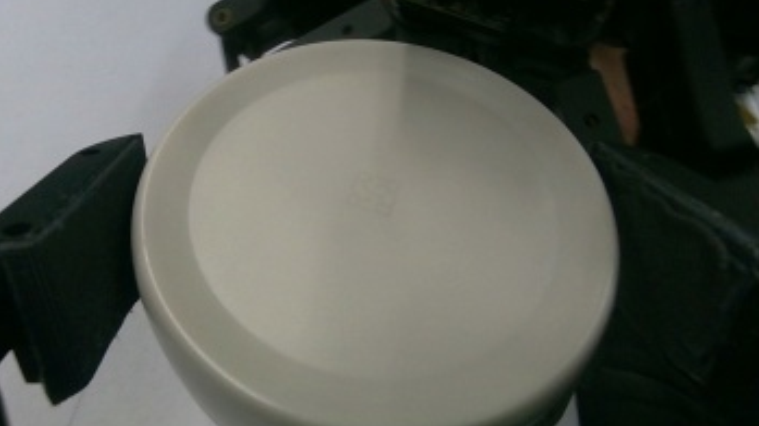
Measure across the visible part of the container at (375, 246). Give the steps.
True size ≈ 8.0 cm
Edge pixels: (133, 252), (618, 252)
Apparent size = 618 − 133 = 485 px
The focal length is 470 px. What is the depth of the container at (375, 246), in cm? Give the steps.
Distance from the camera = focal length × true size ÷ apparent size = 470 × 8.0 ÷ 485 = 7.8 cm
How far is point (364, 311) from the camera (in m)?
0.07
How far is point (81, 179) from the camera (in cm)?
8.0
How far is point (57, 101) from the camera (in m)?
0.28
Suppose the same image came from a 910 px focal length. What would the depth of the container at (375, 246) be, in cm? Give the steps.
Distance from the camera = focal length × true size ÷ apparent size = 910 × 8.0 ÷ 485 = 15.0 cm
